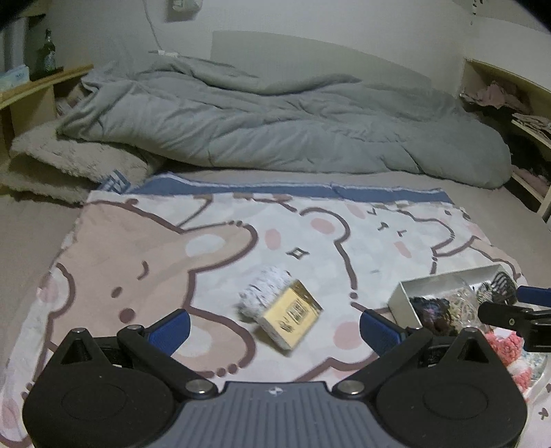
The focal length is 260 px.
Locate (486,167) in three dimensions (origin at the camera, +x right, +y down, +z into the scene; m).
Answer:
(0.943, -0.375, 0.804)

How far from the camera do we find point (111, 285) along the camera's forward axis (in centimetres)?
33.4

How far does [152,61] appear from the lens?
614 millimetres

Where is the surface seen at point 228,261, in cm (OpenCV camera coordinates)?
(-7.3, 1.5, 40.1)

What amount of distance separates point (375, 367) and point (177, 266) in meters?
0.363

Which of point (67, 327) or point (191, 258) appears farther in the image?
point (191, 258)

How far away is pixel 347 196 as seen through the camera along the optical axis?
59.0cm

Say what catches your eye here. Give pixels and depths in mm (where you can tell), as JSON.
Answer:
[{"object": "folded fuzzy blanket", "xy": [69, 162], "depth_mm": 425}, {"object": "crumpled grey duvet", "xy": [276, 124], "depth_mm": 670}, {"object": "bottle", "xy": [47, 55]}, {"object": "tray", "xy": [403, 296], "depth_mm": 327}, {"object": "small gold-and-cream box", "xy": [291, 315], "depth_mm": 300}, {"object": "bear-print blanket", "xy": [145, 262], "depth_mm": 378}]

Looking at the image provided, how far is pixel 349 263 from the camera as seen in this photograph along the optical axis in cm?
42.4

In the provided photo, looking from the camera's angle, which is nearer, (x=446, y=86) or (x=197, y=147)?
(x=197, y=147)

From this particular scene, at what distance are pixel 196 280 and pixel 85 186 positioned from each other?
0.393m

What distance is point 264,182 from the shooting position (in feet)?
2.011

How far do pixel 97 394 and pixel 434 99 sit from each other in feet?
4.607

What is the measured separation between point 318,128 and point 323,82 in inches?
14.91

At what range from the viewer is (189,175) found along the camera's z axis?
622mm

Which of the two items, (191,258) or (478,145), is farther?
(478,145)

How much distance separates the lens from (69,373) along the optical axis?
0.170ft

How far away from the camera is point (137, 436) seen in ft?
0.125
